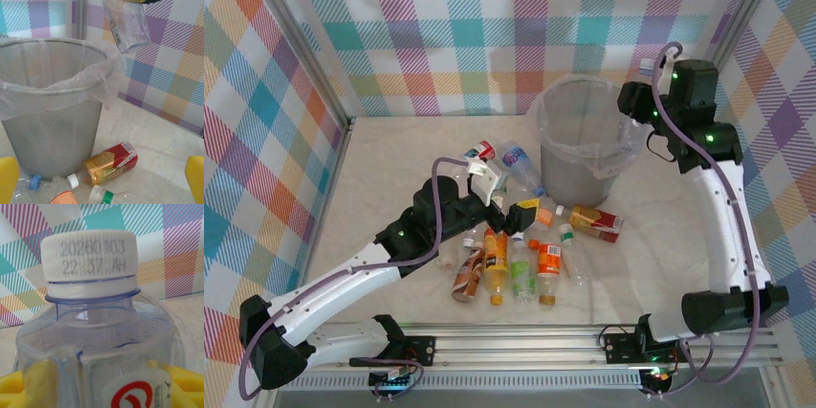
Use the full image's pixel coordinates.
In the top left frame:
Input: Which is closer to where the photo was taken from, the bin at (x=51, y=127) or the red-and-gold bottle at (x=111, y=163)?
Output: the bin
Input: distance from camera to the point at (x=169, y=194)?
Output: 41.7 centimetres
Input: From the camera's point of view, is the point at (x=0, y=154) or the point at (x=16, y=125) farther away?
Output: the point at (x=0, y=154)
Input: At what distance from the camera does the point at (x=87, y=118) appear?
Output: 33.3 centimetres
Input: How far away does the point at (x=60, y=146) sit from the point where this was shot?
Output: 34.3 centimetres
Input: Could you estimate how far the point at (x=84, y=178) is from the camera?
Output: 39.6 centimetres
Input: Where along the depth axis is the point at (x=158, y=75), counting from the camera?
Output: 68.4 centimetres
